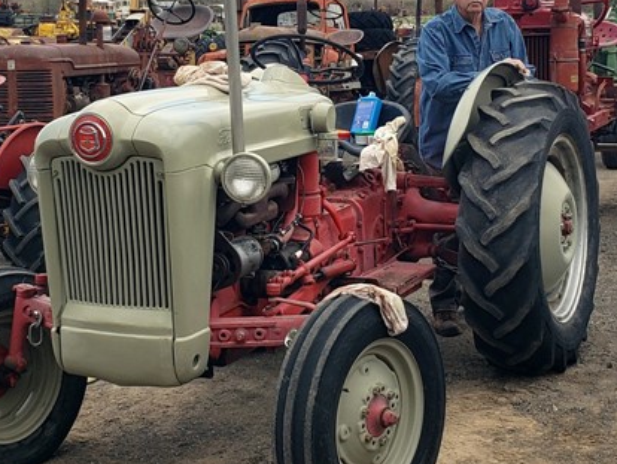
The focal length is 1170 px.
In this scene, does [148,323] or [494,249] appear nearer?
[148,323]

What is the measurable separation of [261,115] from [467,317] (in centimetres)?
139

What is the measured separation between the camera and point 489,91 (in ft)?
17.1

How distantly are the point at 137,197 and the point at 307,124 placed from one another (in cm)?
98

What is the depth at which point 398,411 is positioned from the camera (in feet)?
13.0

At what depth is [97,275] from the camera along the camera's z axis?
12.9ft

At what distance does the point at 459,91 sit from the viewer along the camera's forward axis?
5.42 m

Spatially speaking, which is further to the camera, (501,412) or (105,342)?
(501,412)

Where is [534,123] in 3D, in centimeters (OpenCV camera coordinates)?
(97, -47, 508)

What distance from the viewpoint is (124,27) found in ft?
41.3

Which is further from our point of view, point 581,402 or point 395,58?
point 395,58

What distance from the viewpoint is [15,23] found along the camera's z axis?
2696 cm

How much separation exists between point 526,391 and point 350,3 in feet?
137

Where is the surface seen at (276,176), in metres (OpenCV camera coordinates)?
(-0.11, -0.19, 4.12)

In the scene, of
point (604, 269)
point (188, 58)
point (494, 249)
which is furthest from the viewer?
point (188, 58)

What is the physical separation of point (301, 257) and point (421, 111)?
4.78 feet

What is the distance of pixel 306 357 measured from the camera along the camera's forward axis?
11.8 ft

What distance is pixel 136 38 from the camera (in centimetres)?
1184

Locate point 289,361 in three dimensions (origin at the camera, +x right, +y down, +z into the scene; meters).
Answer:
(-0.06, 0.39, 3.60)

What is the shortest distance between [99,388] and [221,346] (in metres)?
1.75

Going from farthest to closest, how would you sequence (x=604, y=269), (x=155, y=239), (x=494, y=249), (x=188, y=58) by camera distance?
(x=188, y=58), (x=604, y=269), (x=494, y=249), (x=155, y=239)

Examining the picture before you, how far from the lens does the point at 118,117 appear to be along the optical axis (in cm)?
382

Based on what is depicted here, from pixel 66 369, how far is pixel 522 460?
1726 millimetres
